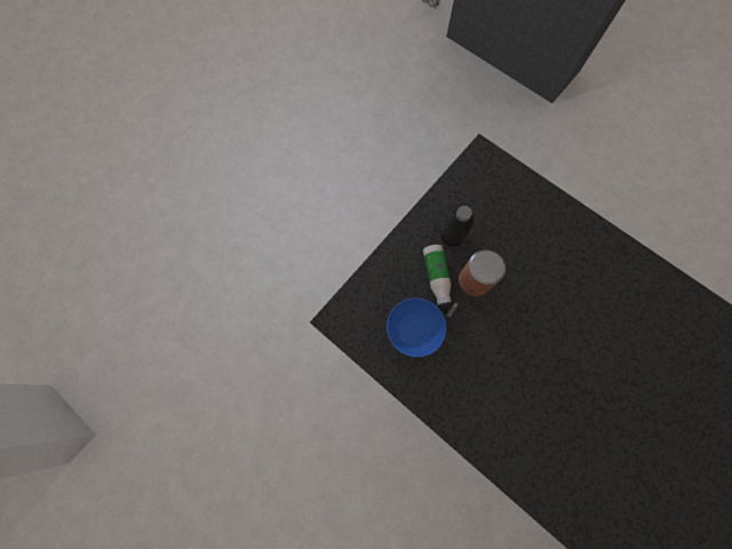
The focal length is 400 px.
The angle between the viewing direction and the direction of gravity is 17 degrees.
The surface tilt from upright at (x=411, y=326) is 90 degrees.
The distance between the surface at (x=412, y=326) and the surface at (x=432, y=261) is 151 mm.
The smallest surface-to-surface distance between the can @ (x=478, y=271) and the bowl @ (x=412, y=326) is 80 mm.
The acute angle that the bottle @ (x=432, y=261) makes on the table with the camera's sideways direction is 81 degrees.
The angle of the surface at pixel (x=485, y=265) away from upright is 90 degrees.
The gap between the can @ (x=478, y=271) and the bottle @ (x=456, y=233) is 54 mm.
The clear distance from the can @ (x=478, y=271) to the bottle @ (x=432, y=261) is 24 mm.
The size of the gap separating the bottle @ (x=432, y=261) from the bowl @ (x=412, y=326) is 12 mm.
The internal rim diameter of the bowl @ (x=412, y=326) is 122 mm.
